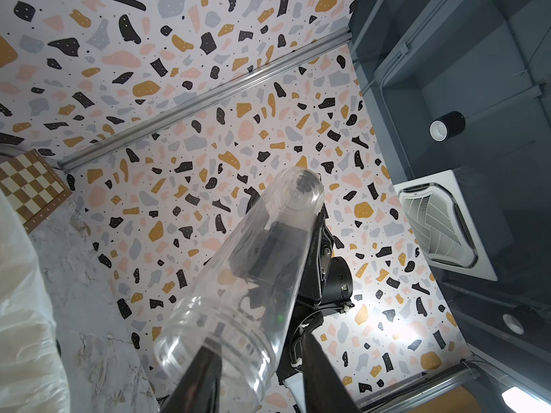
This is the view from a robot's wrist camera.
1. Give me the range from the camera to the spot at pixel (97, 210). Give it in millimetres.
about 673 millimetres
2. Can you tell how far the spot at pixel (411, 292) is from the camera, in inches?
about 31 inches
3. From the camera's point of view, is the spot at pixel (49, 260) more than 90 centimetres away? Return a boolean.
false
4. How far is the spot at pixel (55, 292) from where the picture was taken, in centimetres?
about 46 centimetres
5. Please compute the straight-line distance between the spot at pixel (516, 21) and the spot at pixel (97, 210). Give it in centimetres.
about 301 centimetres
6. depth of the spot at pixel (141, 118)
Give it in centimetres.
about 66 centimetres
